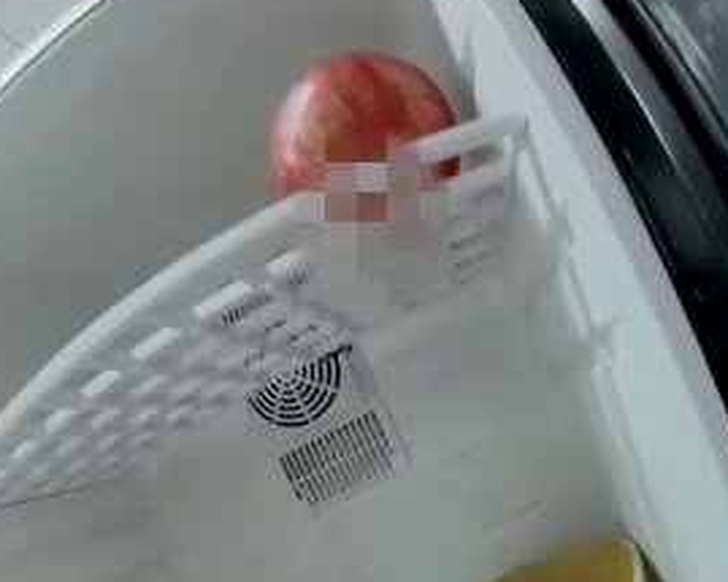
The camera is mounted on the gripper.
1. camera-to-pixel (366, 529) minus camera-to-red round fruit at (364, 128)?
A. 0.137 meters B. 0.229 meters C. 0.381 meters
A.
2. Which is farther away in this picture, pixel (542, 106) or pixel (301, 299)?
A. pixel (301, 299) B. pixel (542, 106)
A.
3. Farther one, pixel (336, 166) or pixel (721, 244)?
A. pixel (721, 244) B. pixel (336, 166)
B.
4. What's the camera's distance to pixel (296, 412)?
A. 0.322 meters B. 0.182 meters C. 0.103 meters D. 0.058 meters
A.
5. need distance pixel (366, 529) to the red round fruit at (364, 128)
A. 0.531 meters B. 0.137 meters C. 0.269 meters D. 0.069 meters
C.
